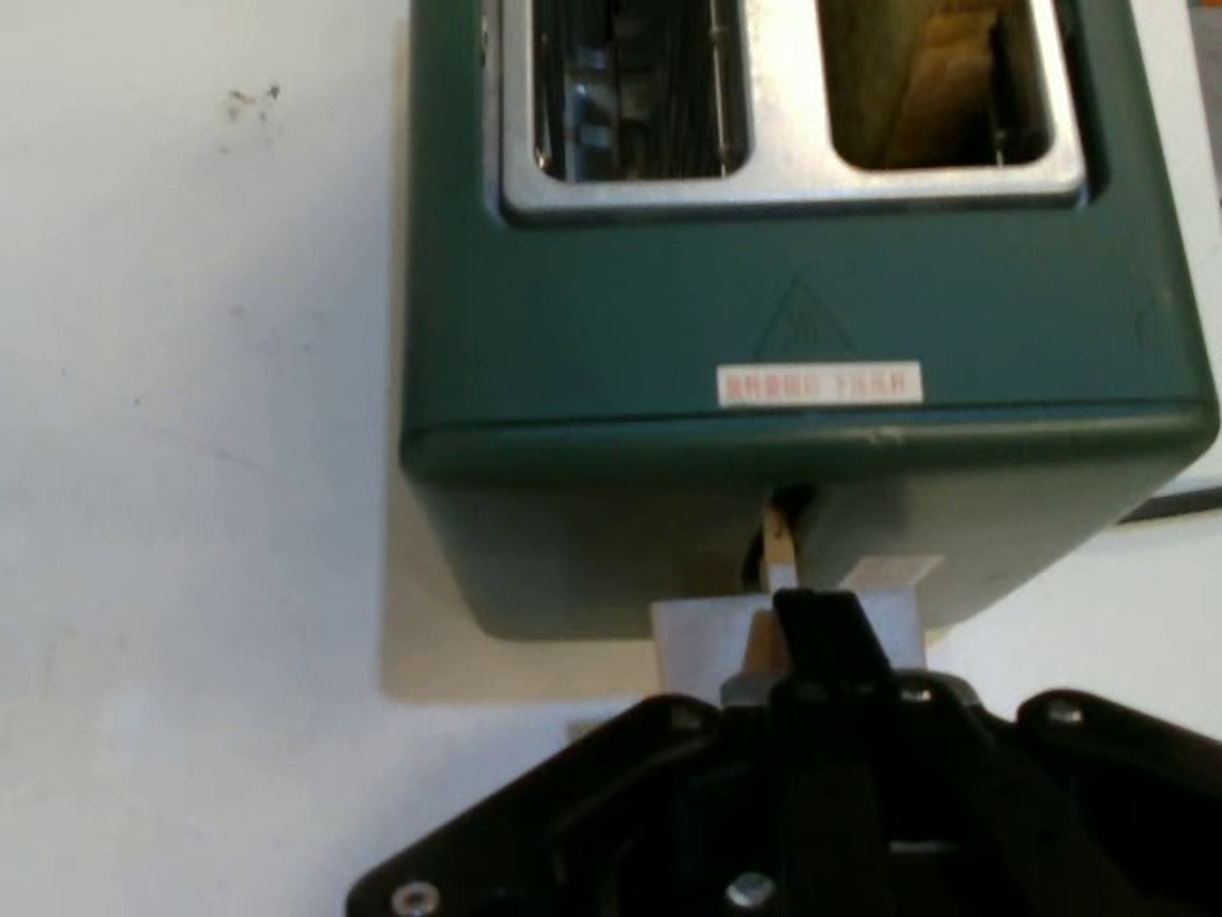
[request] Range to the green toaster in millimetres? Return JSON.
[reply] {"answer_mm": 178}
